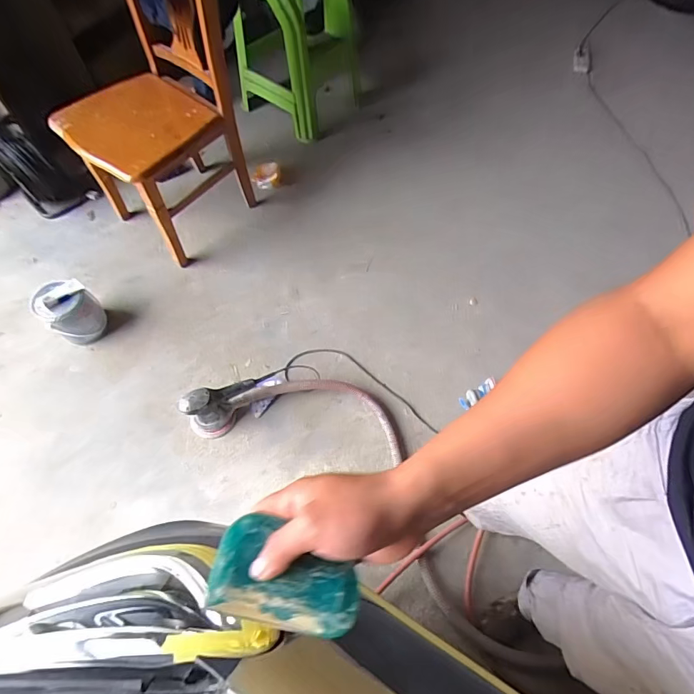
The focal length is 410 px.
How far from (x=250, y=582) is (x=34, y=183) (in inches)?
77.92

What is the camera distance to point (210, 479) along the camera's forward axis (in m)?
1.225

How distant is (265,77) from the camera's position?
6.430 ft

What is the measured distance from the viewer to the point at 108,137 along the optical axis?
1.332m

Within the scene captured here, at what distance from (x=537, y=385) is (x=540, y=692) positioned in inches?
43.39

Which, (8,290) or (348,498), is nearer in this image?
(348,498)

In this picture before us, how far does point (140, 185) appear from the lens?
1.349 metres

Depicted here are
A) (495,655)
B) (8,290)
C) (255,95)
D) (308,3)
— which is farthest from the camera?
(308,3)

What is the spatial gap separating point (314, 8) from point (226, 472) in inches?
96.30

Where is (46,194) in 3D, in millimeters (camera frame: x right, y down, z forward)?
(-1167, -582, 1731)

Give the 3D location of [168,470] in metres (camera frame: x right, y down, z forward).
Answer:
(-0.533, 0.377, 1.245)

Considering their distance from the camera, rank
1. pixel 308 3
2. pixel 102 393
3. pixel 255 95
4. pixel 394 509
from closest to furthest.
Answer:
1. pixel 394 509
2. pixel 102 393
3. pixel 255 95
4. pixel 308 3

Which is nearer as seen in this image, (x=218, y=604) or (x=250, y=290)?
(x=218, y=604)

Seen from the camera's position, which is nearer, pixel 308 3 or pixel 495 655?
pixel 495 655

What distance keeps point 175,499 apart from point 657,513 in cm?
116.1

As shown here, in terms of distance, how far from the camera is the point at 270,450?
4.189ft

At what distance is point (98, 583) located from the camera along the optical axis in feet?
1.632

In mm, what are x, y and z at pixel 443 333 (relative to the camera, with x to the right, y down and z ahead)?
(352, -43, 1482)

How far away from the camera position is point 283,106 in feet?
6.426

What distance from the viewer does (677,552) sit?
0.392 metres

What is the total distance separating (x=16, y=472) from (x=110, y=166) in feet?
3.154

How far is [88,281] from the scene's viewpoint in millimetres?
1579

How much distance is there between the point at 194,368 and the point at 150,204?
0.558 metres
